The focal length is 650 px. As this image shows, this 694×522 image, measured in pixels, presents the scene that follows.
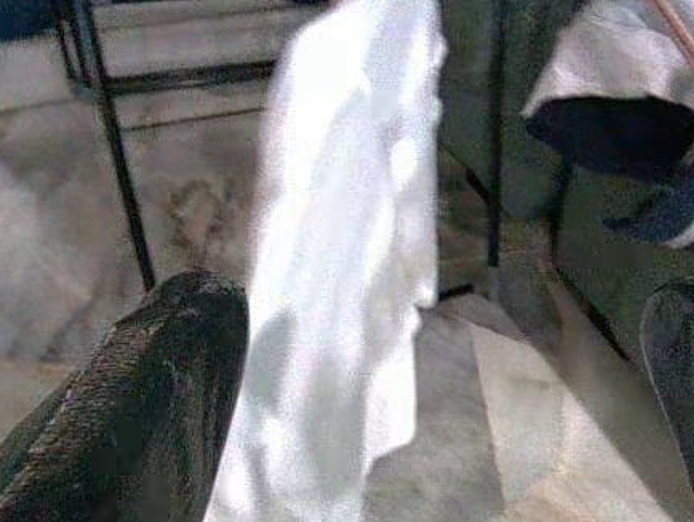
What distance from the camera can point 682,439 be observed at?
8.8cm

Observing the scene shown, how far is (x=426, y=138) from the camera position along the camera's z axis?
0.487 metres

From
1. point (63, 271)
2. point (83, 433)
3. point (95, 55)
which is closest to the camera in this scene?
point (83, 433)

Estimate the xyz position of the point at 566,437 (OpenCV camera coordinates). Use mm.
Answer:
(323, 260, 924)

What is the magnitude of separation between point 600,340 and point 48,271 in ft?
2.963

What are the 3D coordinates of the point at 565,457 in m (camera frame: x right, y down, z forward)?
(0.313, 0.282, 0.902)

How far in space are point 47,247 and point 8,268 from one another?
0.212 feet

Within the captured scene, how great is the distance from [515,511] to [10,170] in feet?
3.386

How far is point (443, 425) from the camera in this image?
0.920 metres

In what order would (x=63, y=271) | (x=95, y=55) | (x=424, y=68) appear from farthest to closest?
(x=63, y=271) > (x=95, y=55) > (x=424, y=68)

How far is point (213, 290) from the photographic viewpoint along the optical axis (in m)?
0.092

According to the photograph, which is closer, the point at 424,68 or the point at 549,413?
the point at 424,68

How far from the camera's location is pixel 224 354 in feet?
0.291

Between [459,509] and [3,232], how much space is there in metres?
0.847

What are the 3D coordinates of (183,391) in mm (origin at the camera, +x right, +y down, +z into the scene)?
(-18, 14, 73)

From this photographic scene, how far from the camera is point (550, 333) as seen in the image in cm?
105.1

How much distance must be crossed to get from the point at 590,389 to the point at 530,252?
297 mm

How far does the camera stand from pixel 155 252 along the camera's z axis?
1.108m

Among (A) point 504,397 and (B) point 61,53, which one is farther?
(B) point 61,53

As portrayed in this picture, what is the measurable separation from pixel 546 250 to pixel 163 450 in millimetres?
1185

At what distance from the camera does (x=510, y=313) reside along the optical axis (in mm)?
1074

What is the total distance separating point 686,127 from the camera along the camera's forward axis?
52.3 centimetres

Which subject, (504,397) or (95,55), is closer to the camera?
(95,55)
